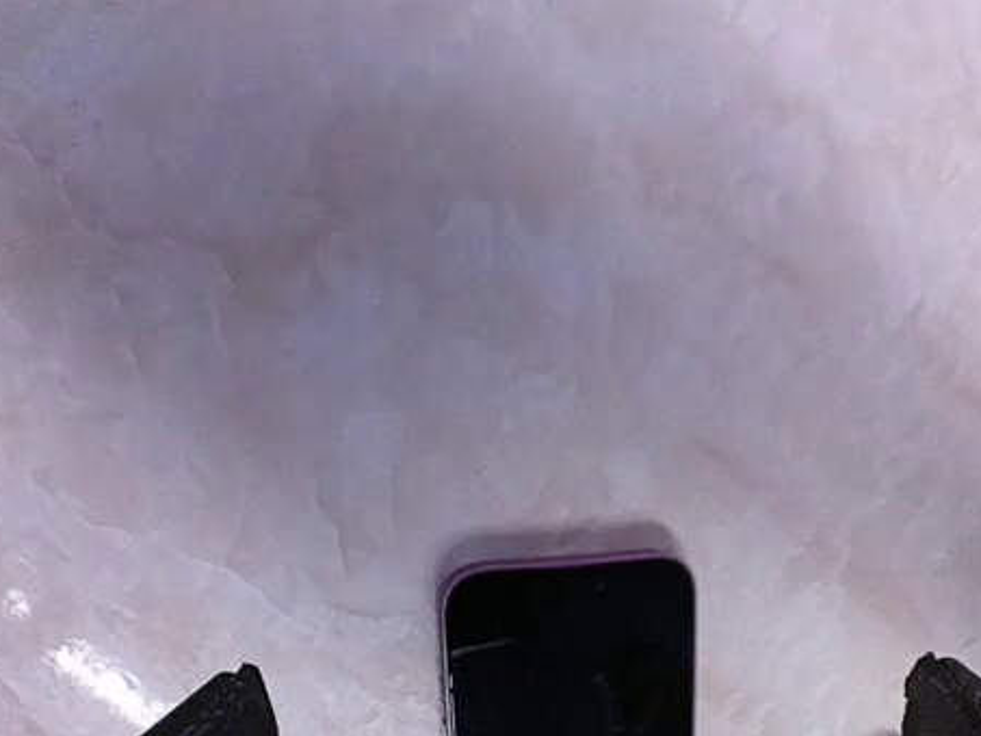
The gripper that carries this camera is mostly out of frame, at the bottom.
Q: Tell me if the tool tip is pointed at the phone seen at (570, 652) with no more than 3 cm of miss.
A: no
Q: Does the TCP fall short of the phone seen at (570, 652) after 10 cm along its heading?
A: no
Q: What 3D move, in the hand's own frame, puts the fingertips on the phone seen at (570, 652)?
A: left: 0.2 cm; down: 7.2 cm; forward: 7.4 cm
